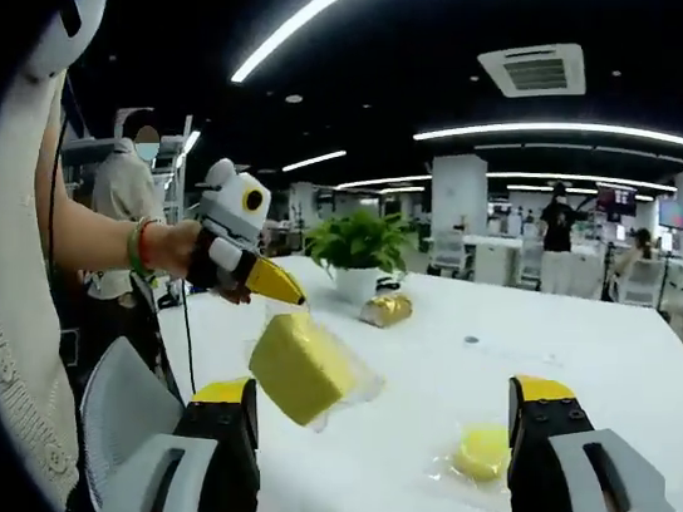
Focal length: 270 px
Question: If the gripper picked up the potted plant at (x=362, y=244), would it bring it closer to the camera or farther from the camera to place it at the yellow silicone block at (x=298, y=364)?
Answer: Closer

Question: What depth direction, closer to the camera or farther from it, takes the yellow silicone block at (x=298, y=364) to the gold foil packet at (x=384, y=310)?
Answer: Farther

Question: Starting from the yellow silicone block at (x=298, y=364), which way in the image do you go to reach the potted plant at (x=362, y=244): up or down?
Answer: Up

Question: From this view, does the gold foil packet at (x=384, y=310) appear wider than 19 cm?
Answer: No

